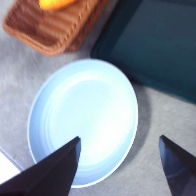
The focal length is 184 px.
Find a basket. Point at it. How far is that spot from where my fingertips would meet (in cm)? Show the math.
Where the fingertips would meet: pixel (121, 141), depth ≈ 12.3 cm
Basket: pixel (53, 24), depth ≈ 39.1 cm
Ahead = object depth - fingertip depth = 39.1 - 12.3 = 26.8 cm
Right of the fingertips ≈ -14.1 cm
Down from the fingertips ≈ -18.4 cm
Straight-line distance = sqrt(ahead^2 + right^2 + down^2) = sqrt(26.8^2 + (-14.1)^2 + (-18.4)^2) = 35.4 cm
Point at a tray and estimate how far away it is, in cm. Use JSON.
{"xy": [181, 49], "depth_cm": 27.9}
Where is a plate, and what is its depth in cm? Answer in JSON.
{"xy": [84, 120], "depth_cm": 31.0}
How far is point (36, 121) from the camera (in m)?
0.338
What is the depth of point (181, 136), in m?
0.248
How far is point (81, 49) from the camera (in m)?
0.359
